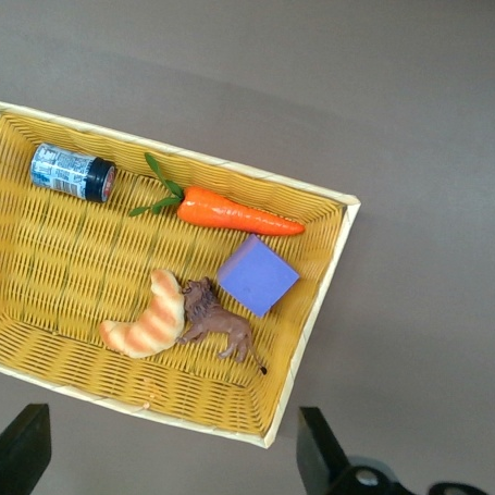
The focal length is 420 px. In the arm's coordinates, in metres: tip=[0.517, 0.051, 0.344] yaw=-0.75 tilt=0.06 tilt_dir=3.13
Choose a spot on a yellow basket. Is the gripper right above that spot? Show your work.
Yellow basket: at (171, 152)
Going straight down, the gripper lands at: (208, 267)
Gap right in the picture ≈ -0.033 m
Gap up in the picture ≈ 0.126 m
Picture right, in the arm's axes = (cos(yaw), sin(yaw)) = (cos(-0.75), sin(-0.75)) = (0.732, -0.682)
Picture up, in the arm's axes = (-sin(yaw), cos(yaw)) = (0.682, 0.732)
Move = gap right * picture right + gap up * picture up = -0.033 * (0.732, -0.682) + 0.126 * (0.682, 0.732) = (0.062, 0.115) m
Goal = tip + move = (0.517, 0.051) + (0.062, 0.115) = (0.579, 0.166) m
Distance to move = sqrt(0.062^2 + 0.115^2) = 0.131 m
Lined up (within 0.02 m)? 0.131 >= 0.02, so no
